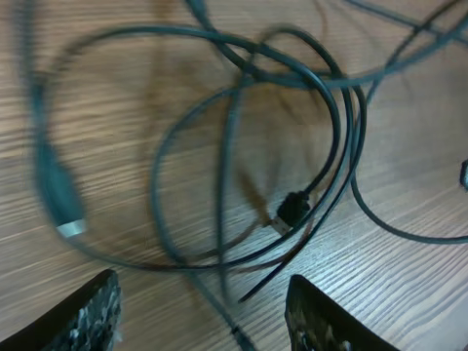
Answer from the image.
Input: Would the small plug at [294, 208] go between two walls 3cm apart? (Y/N)
Output: Y
Input: What size is the small plug at [294, 208] along its longest edge? Reply in plain English.
Output: Approximately 3.1cm.
Input: What's the depth to the small plug at [294, 208]? Reply in plain English.
Output: I'd say 20.6cm.
